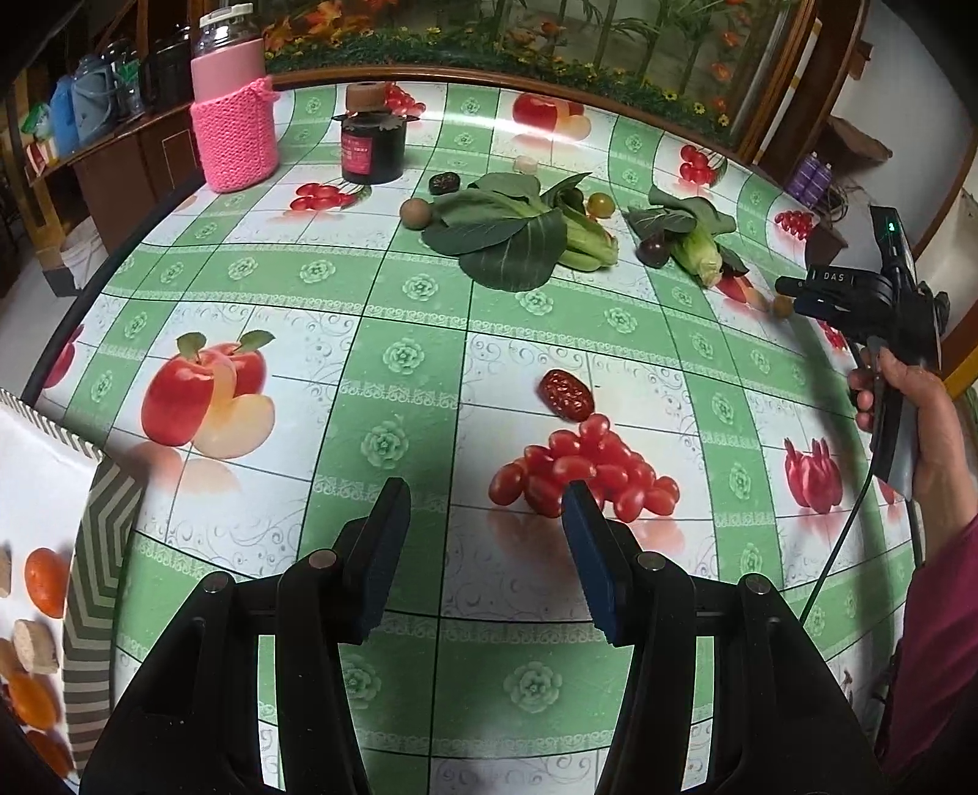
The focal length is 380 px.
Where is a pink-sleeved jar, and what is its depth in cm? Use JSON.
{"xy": [234, 123], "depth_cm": 19.6}
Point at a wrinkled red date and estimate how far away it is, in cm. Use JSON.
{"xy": [566, 394], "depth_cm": 17.2}
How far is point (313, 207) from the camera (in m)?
0.248
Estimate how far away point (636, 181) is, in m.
0.361
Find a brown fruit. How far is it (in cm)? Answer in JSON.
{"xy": [417, 213], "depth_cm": 23.3}
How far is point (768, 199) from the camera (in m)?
0.351
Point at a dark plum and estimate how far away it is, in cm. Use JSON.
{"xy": [653, 249], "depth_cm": 26.4}
